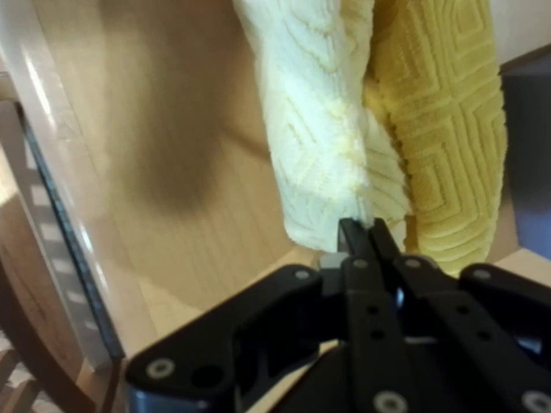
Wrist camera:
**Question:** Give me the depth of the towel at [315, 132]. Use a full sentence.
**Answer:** From the lens, the towel at [315, 132] is about 16.9 centimeters away.

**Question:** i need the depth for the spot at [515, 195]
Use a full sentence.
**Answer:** Seen from the camera, the spot at [515, 195] lies at a depth of 34.1 centimeters.

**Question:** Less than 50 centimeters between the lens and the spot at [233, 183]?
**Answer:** yes

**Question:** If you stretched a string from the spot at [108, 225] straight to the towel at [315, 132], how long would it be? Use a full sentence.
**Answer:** The Euclidean distance from the spot at [108, 225] to the towel at [315, 132] measures 15.3 centimeters.

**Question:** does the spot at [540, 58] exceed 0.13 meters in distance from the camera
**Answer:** yes

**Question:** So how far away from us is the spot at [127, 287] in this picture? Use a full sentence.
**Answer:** In camera coordinates, the spot at [127, 287] has a depth of 27.3 centimeters.

